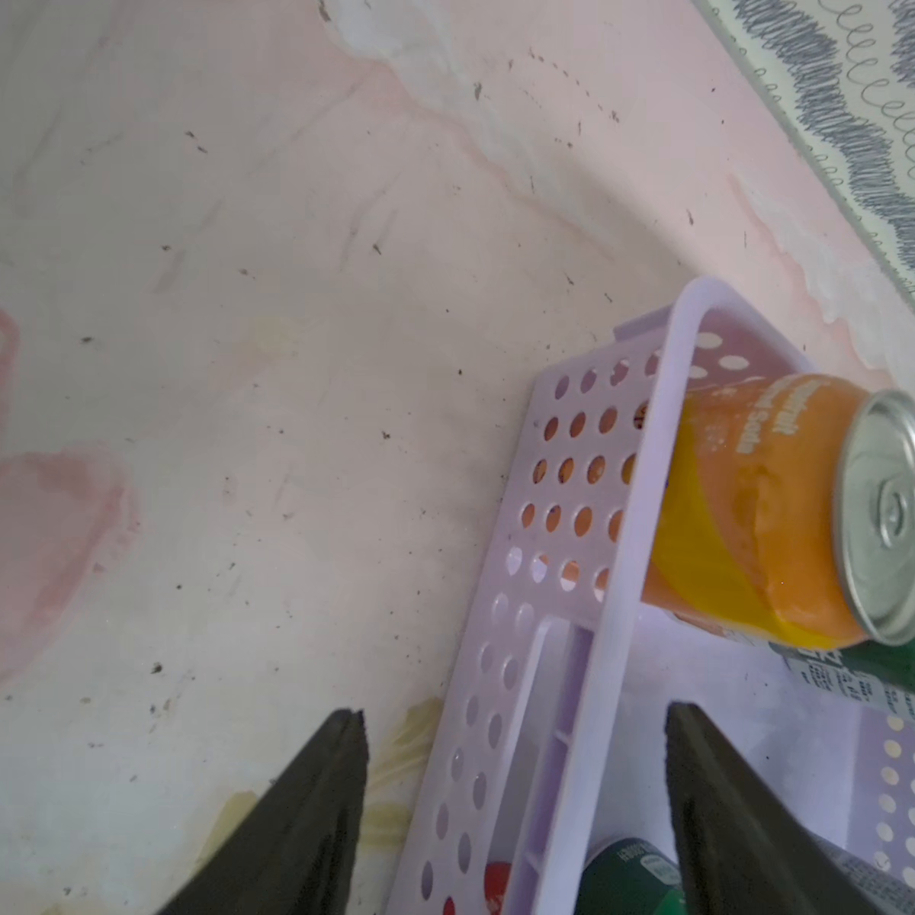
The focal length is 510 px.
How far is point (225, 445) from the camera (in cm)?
14.7
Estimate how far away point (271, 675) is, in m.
0.151
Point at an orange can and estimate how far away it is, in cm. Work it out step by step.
Pixel: (796, 550)
Edge pixels: (780, 643), (834, 376)
Apparent size = sqrt((834 - 780)^2 + (643 - 376)^2) = 272 px
Physical size: about 6.0 cm
Distance from the camera = focal length * physical size / apparent size = 510 * 6.0 / 272 = 11.2 cm
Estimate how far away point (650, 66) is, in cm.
25.6
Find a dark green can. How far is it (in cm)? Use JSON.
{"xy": [628, 881], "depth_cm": 19.5}
